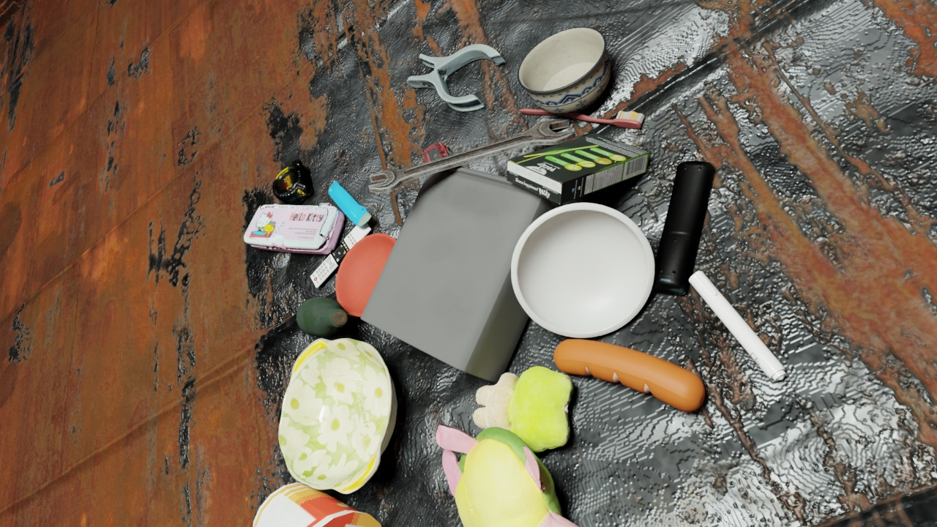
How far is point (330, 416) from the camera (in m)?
0.835
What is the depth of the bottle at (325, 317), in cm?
89.3
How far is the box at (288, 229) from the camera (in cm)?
107.4
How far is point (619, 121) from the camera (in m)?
0.847
